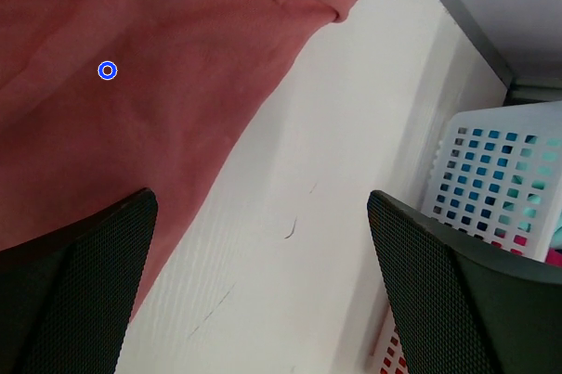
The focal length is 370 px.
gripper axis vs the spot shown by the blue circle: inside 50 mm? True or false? False.
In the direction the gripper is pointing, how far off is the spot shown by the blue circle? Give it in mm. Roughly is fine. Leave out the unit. 27
